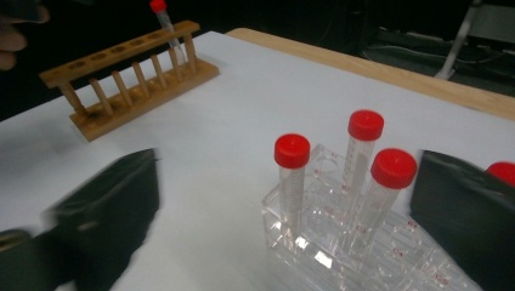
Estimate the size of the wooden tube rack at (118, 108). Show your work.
True size: about 20.3 cm
Opposite edges: (71, 104), (195, 51)
Size in the image = sqrt((195 - 71)^2 + (104 - 51)^2) = 135 px
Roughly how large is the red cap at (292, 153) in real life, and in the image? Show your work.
True size: about 2.1 cm
Opposite edges: (292, 133), (292, 167)
Size in the image = 167 - 133 = 34 px
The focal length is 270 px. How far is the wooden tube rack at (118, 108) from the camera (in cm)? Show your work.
Depth = focal length * true size / size in the image = 270 * 20.3 / 135 = 40.6 cm
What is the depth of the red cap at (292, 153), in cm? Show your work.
Depth = focal length * true size / size in the image = 270 * 2.1 / 34 = 16.7 cm
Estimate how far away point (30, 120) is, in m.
0.419
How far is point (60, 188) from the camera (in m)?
0.309
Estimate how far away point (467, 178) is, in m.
0.067
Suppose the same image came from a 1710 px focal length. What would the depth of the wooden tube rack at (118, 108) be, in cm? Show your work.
Depth = focal length * true size / size in the image = 1710 * 20.3 / 135 = 257.1 cm
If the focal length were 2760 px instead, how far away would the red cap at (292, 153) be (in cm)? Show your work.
Depth = focal length * true size / size in the image = 2760 * 2.1 / 34 = 170.5 cm
